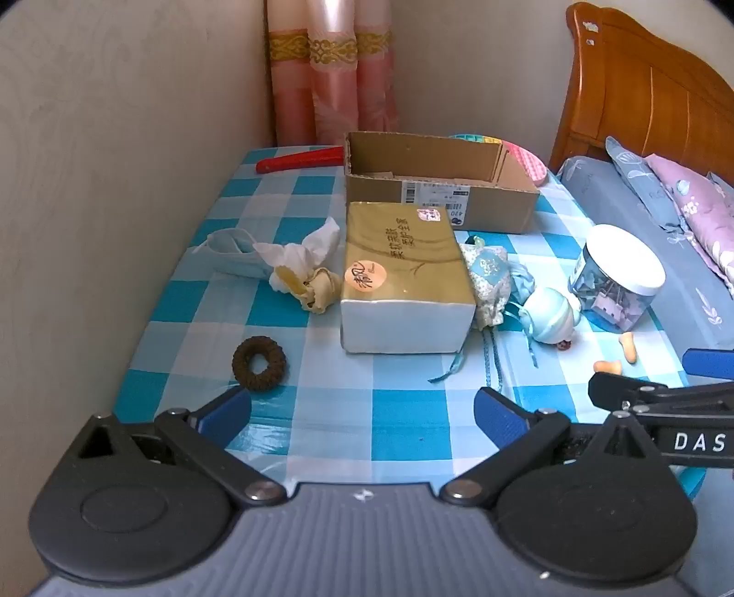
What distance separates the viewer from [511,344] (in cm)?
27.2

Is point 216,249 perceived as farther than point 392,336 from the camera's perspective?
Yes

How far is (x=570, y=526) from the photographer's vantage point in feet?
0.14

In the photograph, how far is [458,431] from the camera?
0.22m

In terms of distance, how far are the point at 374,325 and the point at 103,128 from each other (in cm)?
26.9

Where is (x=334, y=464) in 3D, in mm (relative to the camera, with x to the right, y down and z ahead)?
(-18, 101, 205)

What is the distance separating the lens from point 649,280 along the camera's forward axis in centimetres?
23.5

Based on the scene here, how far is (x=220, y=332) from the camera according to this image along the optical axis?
27.7 cm

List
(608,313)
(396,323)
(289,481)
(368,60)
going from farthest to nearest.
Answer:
(368,60) > (608,313) > (396,323) > (289,481)

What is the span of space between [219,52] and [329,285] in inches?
15.08

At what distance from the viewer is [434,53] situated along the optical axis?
89.5 centimetres

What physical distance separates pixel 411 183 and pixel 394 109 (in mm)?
875

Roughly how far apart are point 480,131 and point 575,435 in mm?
1296

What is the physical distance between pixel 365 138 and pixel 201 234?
244 millimetres

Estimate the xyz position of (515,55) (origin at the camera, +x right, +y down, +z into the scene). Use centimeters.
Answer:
(53.0, -87.8, 85.9)

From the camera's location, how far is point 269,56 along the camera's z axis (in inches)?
21.61

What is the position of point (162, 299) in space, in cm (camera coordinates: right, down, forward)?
(-20.2, -0.9, 30.2)

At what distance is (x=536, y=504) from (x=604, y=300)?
0.30 metres

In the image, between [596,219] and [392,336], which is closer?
[392,336]

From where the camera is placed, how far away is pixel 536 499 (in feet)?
0.17

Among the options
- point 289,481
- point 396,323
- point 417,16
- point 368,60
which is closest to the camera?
point 289,481

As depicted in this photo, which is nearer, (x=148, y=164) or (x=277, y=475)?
(x=277, y=475)

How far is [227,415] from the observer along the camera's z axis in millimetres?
109
